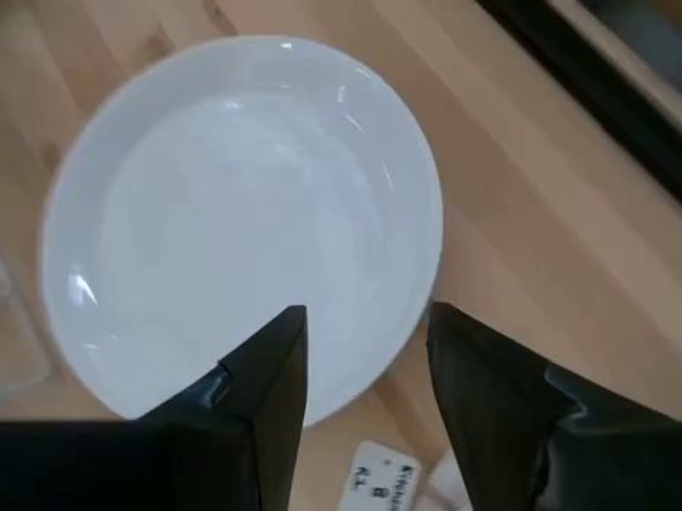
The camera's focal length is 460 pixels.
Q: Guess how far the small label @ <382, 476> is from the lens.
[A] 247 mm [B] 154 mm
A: [A]
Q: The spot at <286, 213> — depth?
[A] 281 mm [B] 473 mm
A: [A]
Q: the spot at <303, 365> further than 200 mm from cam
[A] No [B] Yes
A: [A]
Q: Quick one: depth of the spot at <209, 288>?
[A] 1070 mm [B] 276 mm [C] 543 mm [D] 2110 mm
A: [B]
